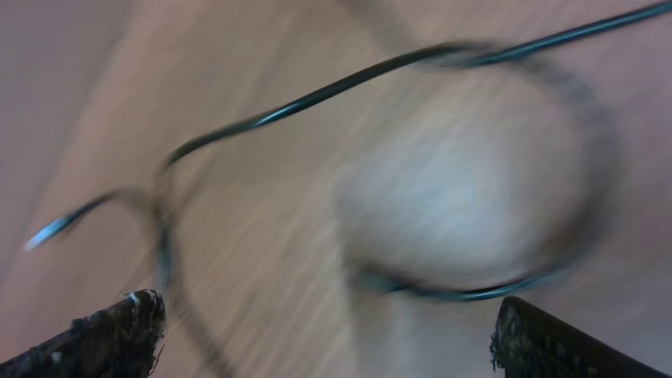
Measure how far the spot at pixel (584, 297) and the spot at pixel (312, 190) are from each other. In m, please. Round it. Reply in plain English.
Around 0.14 m, point to point.
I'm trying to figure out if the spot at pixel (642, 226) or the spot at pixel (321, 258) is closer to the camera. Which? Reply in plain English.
The spot at pixel (642, 226) is closer to the camera.
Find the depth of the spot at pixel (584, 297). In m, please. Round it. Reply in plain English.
The depth is 0.14 m.
